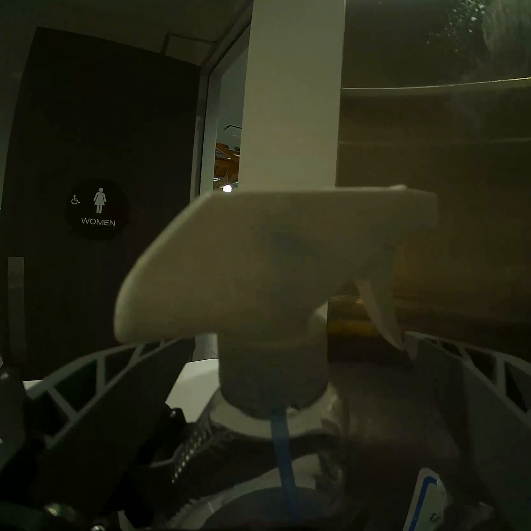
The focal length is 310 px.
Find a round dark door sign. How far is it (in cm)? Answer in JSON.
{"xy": [97, 207], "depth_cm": 143.7}
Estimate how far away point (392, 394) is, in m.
0.153
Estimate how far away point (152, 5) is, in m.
1.426
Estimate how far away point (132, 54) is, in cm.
147.5
